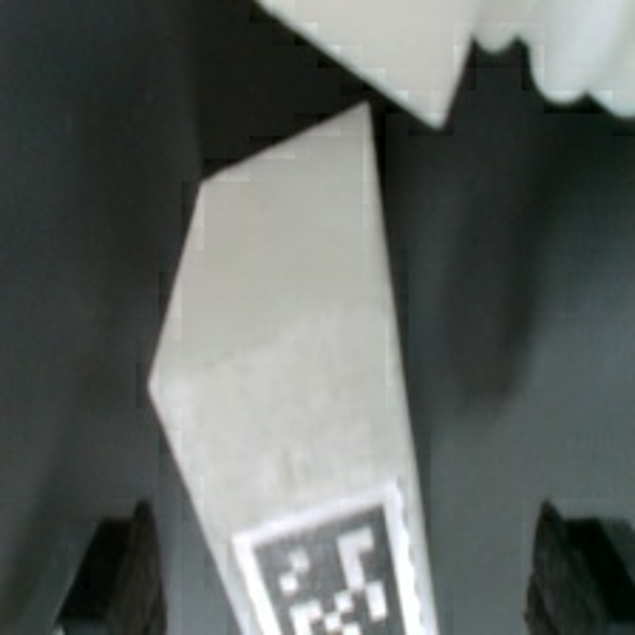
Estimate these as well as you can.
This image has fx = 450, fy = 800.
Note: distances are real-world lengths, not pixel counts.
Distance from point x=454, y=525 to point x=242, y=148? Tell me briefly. They're about 7.6cm apart.
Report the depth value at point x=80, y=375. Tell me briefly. Approximately 9.6cm.
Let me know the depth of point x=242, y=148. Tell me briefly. It's about 8.0cm away.
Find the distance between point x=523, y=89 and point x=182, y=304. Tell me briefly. It's about 6.0cm.
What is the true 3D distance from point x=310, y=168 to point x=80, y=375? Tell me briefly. Roughly 5.9cm in a straight line.
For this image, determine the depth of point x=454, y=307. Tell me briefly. Roughly 9.2cm from the viewpoint.
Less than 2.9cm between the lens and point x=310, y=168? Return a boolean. False
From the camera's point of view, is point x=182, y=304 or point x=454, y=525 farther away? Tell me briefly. point x=454, y=525
